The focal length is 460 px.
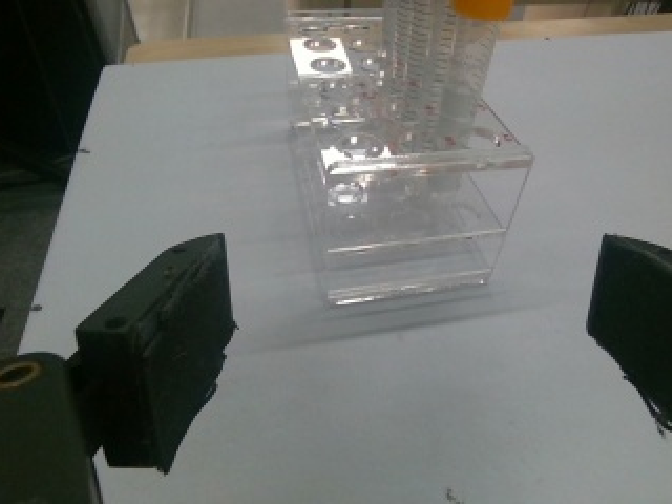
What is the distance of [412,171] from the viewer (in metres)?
0.16

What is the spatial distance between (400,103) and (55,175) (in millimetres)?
1365

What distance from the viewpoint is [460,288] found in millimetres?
214

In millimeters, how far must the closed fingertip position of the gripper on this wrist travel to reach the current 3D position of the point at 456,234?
89

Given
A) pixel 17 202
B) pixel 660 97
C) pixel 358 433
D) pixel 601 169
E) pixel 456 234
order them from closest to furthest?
pixel 358 433
pixel 456 234
pixel 601 169
pixel 660 97
pixel 17 202

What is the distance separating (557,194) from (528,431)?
0.15 meters

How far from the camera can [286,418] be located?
16.9 centimetres

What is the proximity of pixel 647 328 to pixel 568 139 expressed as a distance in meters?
0.27

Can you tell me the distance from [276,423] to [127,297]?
0.363ft

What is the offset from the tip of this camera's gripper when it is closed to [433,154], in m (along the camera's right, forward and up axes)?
(0.020, 0.057, 0.038)

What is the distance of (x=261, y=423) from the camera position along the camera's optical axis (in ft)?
0.55

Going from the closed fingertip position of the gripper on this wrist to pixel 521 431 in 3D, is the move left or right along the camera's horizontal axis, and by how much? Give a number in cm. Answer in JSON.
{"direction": "right", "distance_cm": 5.3}

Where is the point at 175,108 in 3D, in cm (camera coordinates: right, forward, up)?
(-11.4, 33.1, 10.2)

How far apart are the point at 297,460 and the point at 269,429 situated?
0.01m

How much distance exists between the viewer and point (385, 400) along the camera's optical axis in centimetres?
17.4

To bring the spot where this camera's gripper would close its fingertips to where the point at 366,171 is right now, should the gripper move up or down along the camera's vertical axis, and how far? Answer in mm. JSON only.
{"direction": "up", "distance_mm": 31}

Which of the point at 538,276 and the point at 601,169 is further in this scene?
the point at 601,169

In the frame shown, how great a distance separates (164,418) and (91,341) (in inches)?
0.64

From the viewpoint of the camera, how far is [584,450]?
6.29 inches

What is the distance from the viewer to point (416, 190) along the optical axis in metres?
0.18

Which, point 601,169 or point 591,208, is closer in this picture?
point 591,208

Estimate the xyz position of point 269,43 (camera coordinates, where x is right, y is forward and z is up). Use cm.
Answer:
(-6.6, 46.4, 21.1)

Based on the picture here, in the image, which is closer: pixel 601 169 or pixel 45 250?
pixel 601 169

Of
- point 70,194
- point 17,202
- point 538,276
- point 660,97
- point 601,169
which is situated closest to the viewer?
point 538,276

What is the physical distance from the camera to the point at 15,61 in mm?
1127

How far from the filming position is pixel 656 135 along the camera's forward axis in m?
0.31

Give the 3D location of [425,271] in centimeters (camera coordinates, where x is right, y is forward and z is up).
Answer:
(4.1, 20.8, -0.9)
